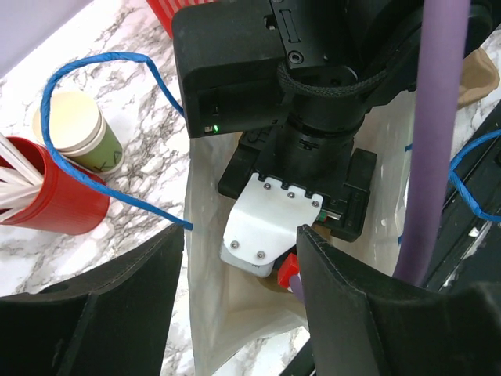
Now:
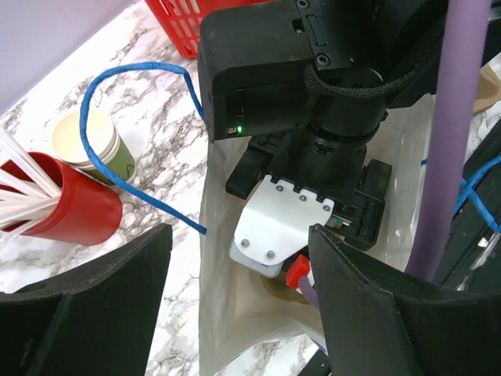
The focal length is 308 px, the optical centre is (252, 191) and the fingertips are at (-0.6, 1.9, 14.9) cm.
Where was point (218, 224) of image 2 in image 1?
[206, 219]
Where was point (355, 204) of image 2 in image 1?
[344, 198]
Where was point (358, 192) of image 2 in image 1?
[346, 184]
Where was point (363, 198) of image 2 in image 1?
[349, 189]
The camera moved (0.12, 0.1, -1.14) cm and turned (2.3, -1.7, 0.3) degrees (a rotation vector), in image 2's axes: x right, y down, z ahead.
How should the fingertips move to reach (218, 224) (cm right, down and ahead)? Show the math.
Same point in image 1: (206, 219)
Lens distortion: small
Corrected for the turn = (206, 219) rotated by (-2.3, 1.7, -0.3) degrees = (215, 232)
Shift in y = 232 - 224 = 8 px, too small to triangulate
Depth ≈ 27.2 cm
Right of the camera = (x - centre x) * depth / focal length = (218 - 252) * 27.2 / 308 = -3.0 cm
Down from the camera = (y - centre y) * depth / focal length = (224 - 191) * 27.2 / 308 = 2.9 cm
From the fingertips = (right, down, depth) - fingertips = (-3.0, 2.9, 27.2) - (-0.6, 1.9, 14.9) = (-2.4, 1.0, 12.3) cm
Would the fingertips close on that exact spot? no
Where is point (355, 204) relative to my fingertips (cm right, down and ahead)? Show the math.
Same point in image 1: (344, 198)
Lens distortion: small
Corrected for the turn = (344, 198) rotated by (-2.3, 1.7, -0.3) degrees = (354, 210)
Shift in y = 210 - 204 = 6 px, too small to triangulate
Depth ≈ 25.7 cm
Right of the camera = (x - centre x) * depth / focal length = (355 - 252) * 25.7 / 308 = 8.6 cm
Down from the camera = (y - centre y) * depth / focal length = (204 - 191) * 25.7 / 308 = 1.1 cm
From the fingertips = (right, down, depth) - fingertips = (8.6, 1.1, 25.7) - (-0.6, 1.9, 14.9) = (9.2, -0.8, 10.8) cm
Would the fingertips close on that exact spot? no
